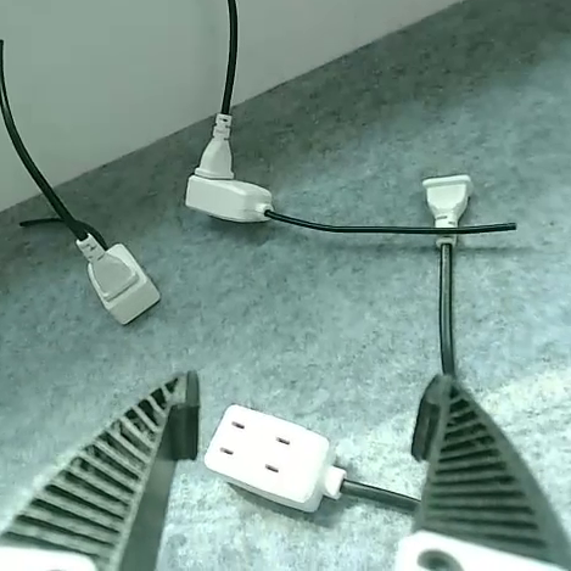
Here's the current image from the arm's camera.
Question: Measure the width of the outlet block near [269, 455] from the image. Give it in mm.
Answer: 31 mm

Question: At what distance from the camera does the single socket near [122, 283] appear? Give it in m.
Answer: 0.312 m

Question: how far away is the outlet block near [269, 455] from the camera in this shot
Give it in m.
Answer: 0.219 m

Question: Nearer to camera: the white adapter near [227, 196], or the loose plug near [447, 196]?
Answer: The loose plug

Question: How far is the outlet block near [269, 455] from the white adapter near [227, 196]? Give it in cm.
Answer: 15.4 cm

